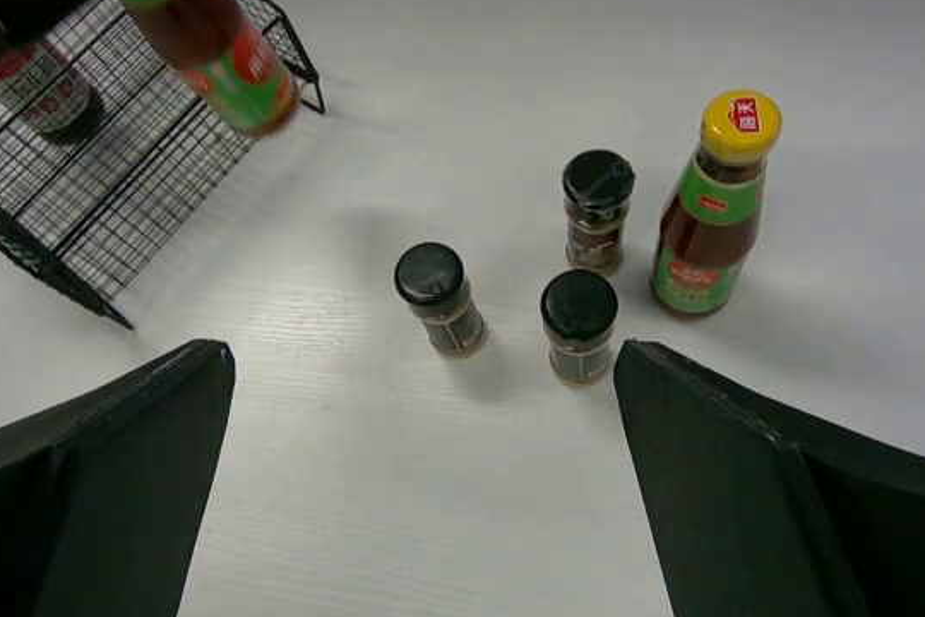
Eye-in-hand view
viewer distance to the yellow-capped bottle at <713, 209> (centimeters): 34
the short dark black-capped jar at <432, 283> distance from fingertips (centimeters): 24
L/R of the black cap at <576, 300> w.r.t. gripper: right
